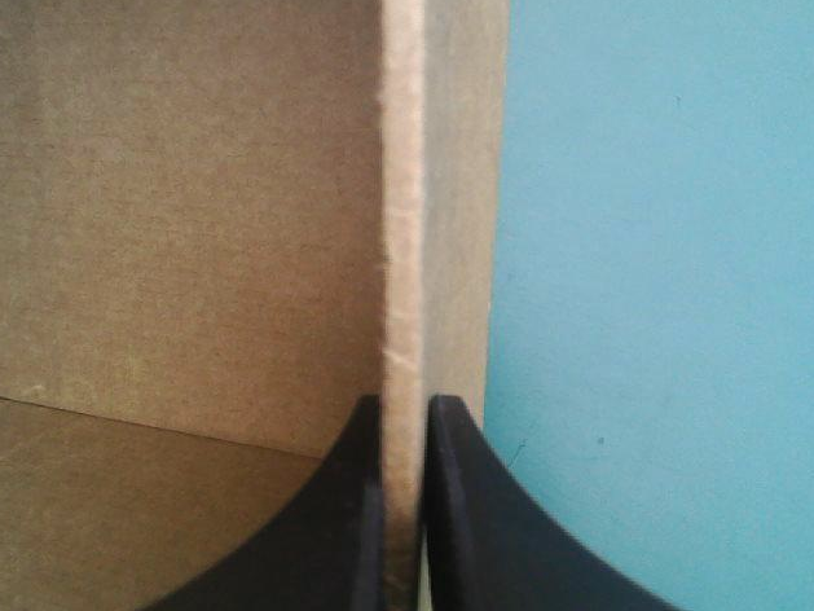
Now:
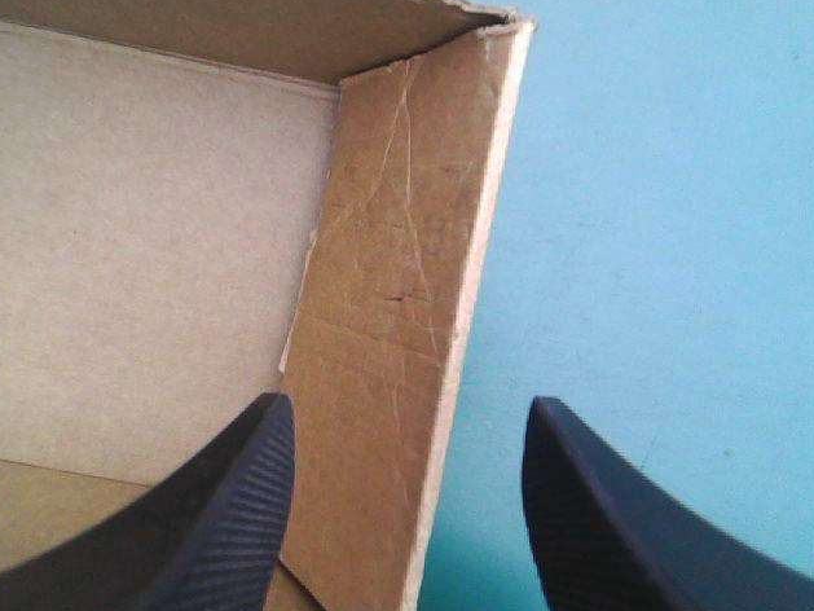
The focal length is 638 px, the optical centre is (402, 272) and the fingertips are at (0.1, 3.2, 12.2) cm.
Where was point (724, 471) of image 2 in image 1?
[597, 458]
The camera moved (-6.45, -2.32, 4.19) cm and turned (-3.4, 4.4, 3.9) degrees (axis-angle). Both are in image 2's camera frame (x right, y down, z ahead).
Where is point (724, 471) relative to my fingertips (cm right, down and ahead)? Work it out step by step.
In image 1: (597, 458)
Lens distortion: small
With the camera's turn undone = (597, 458) rotated by (3.4, -4.4, -3.9) degrees = (553, 403)
Parallax in x = 553 − 724 = -171 px
Pixels from centre = 553 − 402 = 151 px
Depth = (focal length × move right − pixels from centre × move ahead) ÷ parallax = (638 × (-6.45) − 151 × 4.19) ÷ (-171) = (-4115.1 − 632.69) ÷ (-171) = -4747.79 ÷ (-171) = 27.8 cm
Right of the camera ≈ 13.8 cm
Down from the camera ≈ 8.6 cm
Offset = (right, down, depth) − fingertips = (13.8, 8.6, 27.8) − (0.1, 3.2, 12.2) = (13.7, 5.4, 15.6) cm
Would closing now pinch that exact spot? no
